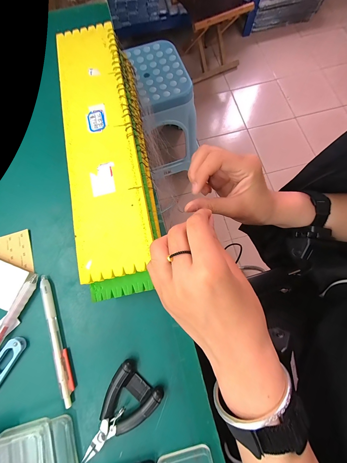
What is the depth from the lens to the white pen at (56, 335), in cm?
23.1
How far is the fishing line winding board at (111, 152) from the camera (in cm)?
24.3
